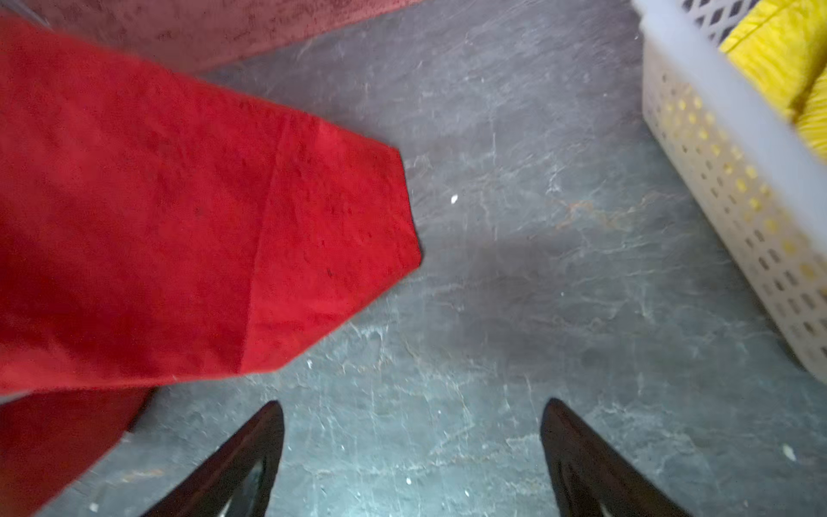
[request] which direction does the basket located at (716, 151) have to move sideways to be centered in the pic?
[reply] left
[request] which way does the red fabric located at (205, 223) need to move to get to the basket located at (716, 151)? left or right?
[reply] right
